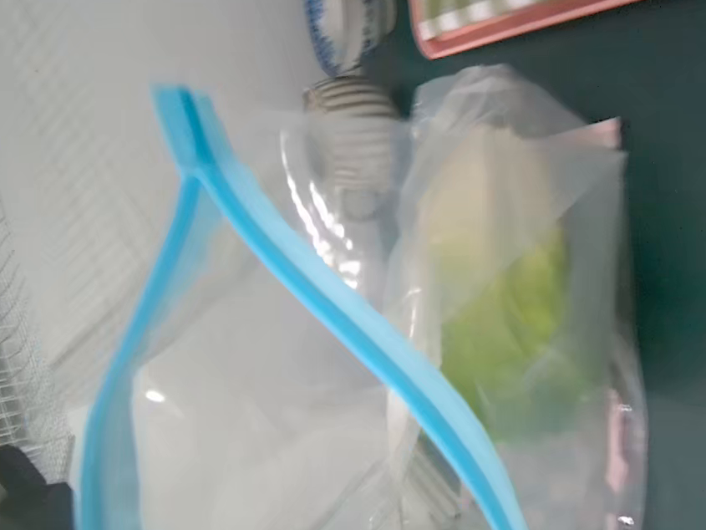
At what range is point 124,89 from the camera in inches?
25.96

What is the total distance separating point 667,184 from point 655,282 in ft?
0.16

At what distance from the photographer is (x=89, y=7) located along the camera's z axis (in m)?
0.64

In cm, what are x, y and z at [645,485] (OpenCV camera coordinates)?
(17.0, 12.2, 29.3)

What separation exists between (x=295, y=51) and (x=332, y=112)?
0.16 m

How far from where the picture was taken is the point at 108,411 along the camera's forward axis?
5.87 inches

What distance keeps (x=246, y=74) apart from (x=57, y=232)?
9.17 inches

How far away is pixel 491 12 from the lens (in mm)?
358

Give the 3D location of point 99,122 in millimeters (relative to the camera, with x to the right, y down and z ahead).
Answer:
(-225, -125, 659)

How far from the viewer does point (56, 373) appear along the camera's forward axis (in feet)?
2.27

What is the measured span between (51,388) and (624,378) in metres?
0.59

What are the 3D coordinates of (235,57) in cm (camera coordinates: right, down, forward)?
(-10.9, -20.2, 67.8)

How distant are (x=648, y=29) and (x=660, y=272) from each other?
11.3 cm

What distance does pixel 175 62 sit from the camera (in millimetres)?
666

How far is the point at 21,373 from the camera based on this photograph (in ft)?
2.22

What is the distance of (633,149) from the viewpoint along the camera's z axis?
0.27 meters

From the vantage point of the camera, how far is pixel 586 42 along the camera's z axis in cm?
29.6

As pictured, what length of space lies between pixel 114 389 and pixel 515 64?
0.31 m
